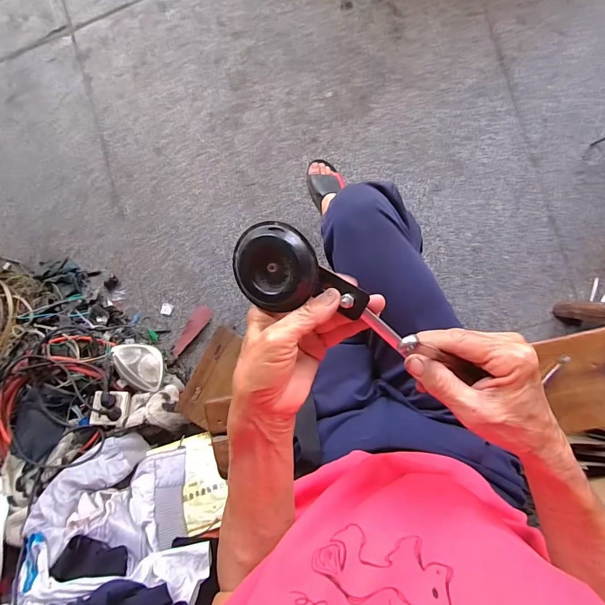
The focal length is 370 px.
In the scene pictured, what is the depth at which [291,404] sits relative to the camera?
29.0cm

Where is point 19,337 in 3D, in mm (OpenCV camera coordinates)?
(-824, 101, 1068)

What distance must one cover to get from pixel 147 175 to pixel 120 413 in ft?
2.23

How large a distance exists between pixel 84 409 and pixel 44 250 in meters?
0.50

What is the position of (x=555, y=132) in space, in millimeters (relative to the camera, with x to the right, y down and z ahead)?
(652, -438, 944)

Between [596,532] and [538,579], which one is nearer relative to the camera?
[538,579]

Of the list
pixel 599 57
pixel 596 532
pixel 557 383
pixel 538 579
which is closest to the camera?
pixel 538 579

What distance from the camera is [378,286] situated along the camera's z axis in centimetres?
47.0

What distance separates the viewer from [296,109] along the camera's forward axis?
1.03 m

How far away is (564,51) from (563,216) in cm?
42.7

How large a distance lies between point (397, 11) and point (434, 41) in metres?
0.13

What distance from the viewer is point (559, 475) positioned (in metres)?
0.27

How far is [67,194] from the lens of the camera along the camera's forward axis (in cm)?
112.5

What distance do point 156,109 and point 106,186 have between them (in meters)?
0.27

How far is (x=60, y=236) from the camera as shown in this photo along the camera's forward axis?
43.85 inches

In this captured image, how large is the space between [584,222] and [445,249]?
353 mm

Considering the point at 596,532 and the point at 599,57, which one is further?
the point at 599,57

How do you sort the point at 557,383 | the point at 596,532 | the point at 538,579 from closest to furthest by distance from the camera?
the point at 538,579 → the point at 596,532 → the point at 557,383

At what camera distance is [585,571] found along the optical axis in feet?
0.98

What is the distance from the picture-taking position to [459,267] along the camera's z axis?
987 millimetres

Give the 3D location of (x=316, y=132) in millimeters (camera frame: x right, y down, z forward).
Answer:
(39, -475, 1024)

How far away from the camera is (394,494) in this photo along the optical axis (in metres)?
0.32

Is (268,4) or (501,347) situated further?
(268,4)
